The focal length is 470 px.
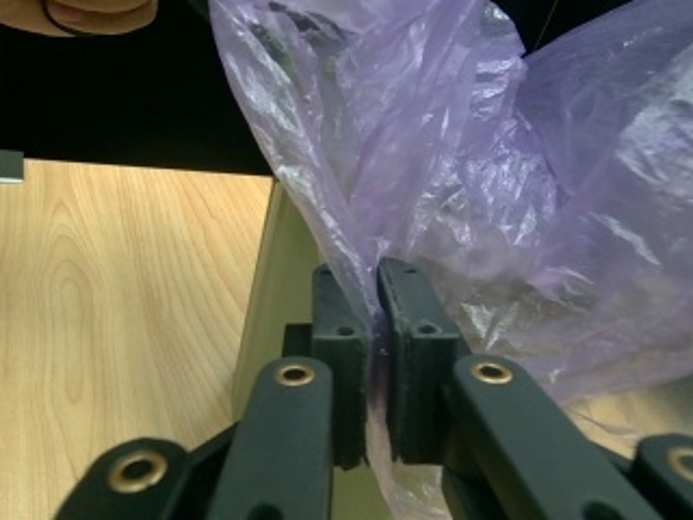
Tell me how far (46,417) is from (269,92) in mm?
240

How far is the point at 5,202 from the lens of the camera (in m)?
0.362

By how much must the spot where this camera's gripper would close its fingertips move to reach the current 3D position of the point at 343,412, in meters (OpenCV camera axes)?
(-0.004, 0.019, -0.033)

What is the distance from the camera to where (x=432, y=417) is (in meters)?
0.081

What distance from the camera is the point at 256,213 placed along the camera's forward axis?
18.88 inches

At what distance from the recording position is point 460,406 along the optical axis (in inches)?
2.76

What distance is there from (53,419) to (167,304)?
0.112 metres

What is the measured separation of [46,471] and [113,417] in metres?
0.041

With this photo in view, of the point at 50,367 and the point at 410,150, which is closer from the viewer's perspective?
the point at 410,150

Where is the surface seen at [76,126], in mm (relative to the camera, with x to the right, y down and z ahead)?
(-483, -239, 817)

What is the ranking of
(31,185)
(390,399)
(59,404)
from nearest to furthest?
1. (390,399)
2. (59,404)
3. (31,185)

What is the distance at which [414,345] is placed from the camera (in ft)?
0.259

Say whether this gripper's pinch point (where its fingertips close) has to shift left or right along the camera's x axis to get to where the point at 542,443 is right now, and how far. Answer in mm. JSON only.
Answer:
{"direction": "right", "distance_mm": 20}

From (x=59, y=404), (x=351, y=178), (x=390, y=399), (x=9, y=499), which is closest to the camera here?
(x=390, y=399)

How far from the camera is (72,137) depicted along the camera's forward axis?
2.703ft

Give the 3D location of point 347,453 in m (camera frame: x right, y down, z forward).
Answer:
(0.000, 0.033, 0.080)

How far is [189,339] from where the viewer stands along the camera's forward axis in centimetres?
32.1

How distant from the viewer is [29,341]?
27.5 centimetres

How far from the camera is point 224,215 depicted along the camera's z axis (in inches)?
17.85

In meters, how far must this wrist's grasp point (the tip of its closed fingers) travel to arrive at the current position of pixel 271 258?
0.107

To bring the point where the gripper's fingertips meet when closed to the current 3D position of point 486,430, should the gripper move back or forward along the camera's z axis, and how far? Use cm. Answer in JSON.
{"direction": "back", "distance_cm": 5.1}

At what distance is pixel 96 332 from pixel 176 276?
0.082 m

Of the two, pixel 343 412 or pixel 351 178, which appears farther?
pixel 351 178

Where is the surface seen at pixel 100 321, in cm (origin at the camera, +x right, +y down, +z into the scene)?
(-16.4, 4.1, 30.5)

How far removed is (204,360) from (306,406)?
266 mm

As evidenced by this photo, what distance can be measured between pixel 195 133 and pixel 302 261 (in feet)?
2.622
